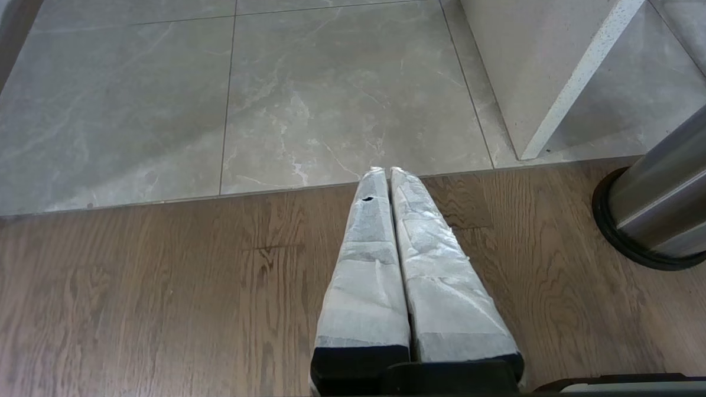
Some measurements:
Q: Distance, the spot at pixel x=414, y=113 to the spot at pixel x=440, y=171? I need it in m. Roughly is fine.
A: 0.17 metres.
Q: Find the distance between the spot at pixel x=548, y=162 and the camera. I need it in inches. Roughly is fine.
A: 34 inches.
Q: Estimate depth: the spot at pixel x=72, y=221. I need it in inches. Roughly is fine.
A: 32 inches.
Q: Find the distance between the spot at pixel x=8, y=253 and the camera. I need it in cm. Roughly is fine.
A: 78 centimetres.
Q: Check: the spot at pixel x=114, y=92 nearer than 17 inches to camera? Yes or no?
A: No.
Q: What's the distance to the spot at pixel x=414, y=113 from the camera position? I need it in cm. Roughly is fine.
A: 94 centimetres.
